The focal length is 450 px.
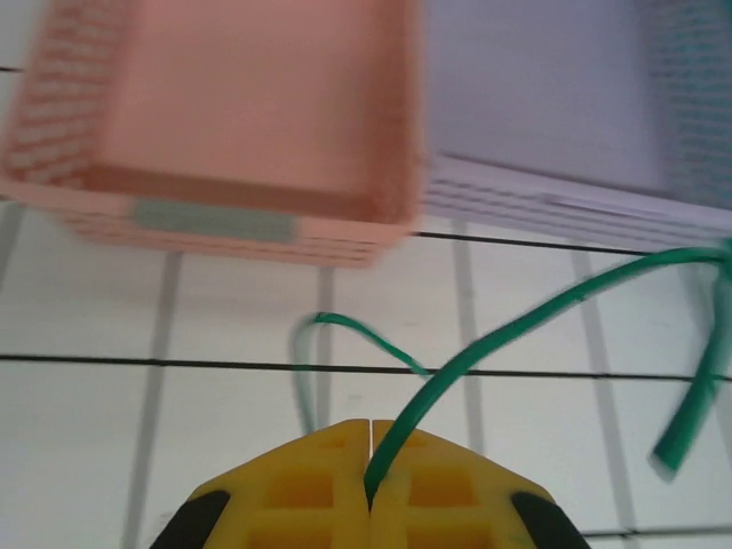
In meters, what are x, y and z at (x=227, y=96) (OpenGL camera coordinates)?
(-0.103, 0.135, -0.338)

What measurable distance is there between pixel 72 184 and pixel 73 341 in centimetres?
9.6

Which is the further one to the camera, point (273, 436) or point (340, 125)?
point (340, 125)

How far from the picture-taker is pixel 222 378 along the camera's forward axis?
27.3 cm

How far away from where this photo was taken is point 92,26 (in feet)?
0.966

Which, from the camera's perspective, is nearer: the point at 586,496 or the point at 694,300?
the point at 586,496

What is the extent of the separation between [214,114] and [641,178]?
1.174ft

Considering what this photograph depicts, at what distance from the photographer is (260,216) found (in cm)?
22.3

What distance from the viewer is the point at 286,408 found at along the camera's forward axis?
274mm

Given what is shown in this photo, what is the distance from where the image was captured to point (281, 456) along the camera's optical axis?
0.075 metres

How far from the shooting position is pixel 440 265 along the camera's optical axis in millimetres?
327

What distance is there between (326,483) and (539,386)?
0.901 feet

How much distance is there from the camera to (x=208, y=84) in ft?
1.110

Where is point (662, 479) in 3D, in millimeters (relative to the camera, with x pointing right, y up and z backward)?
(203, -137, -303)

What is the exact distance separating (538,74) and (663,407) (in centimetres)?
29.8

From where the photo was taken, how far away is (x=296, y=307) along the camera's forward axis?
0.972 feet

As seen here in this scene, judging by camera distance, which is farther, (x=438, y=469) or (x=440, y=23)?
(x=440, y=23)

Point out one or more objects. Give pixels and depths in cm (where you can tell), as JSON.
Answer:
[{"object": "pink basket", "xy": [103, 196], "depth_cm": 21.2}, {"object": "white tiled desk", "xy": [229, 424], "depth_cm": 26.5}, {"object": "single green cable", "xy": [516, 329]}, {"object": "lilac basket", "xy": [550, 206], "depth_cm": 30.3}]
